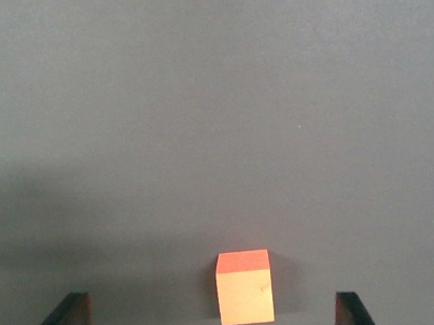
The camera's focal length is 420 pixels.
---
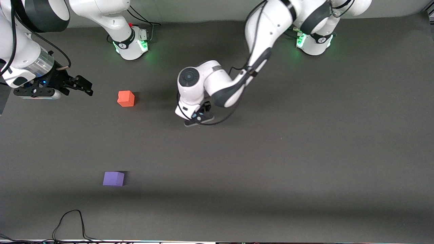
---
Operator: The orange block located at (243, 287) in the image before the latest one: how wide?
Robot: 61 mm
